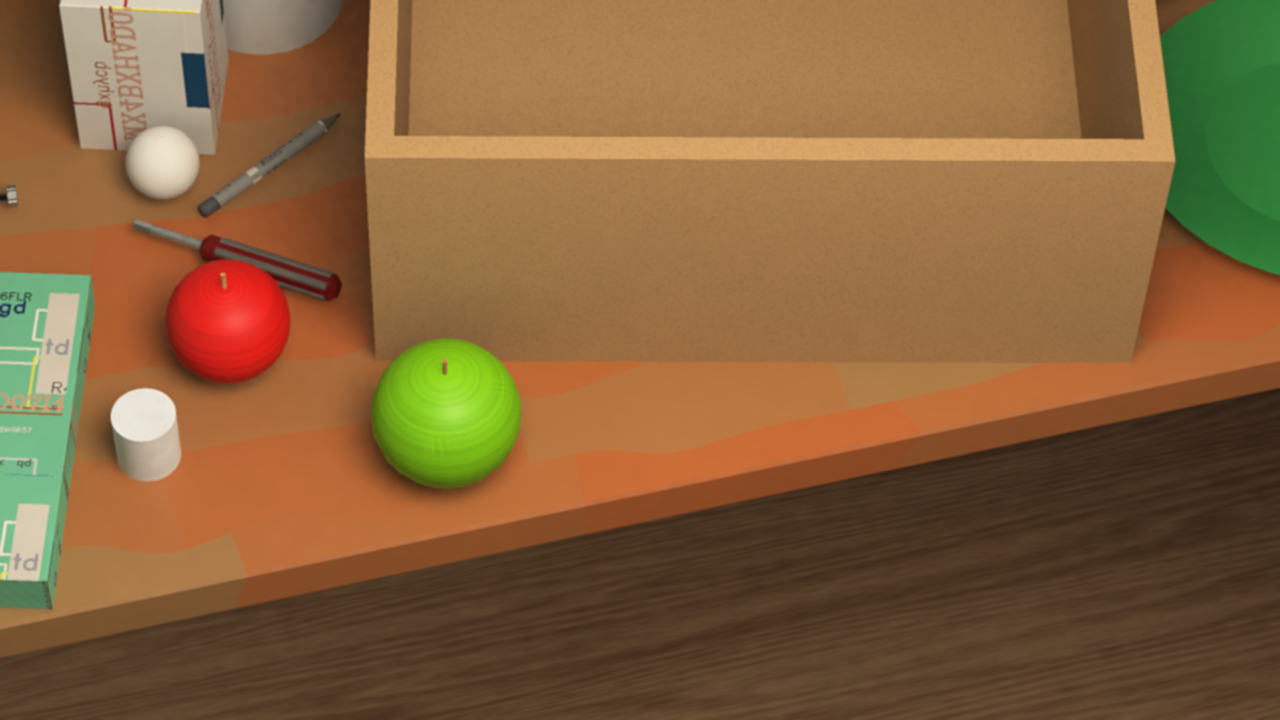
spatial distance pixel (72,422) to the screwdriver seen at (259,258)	0.14 m.
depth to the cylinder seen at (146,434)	1.92 m.
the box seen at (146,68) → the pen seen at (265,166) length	0.09 m.
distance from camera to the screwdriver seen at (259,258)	2.01 m.
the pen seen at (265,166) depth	2.06 m.
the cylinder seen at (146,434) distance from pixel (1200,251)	0.58 m.
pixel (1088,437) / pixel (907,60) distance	0.97 m.
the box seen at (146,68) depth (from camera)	2.01 m.
